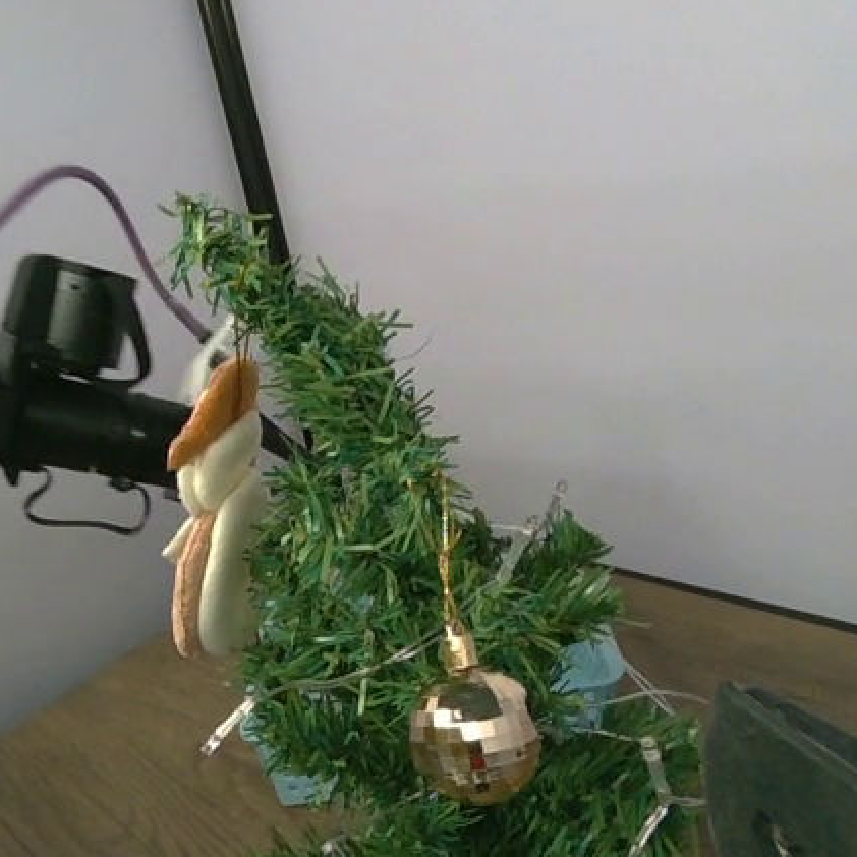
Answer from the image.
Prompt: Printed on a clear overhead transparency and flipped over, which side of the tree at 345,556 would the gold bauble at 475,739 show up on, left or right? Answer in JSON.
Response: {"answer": "left"}

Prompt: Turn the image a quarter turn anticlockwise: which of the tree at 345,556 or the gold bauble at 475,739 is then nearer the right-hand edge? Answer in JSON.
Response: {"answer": "the gold bauble"}

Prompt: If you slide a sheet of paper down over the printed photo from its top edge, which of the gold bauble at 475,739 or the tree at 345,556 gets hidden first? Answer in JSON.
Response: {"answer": "the tree"}

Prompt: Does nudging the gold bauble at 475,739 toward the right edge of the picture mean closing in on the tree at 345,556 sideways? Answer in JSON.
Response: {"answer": "no"}

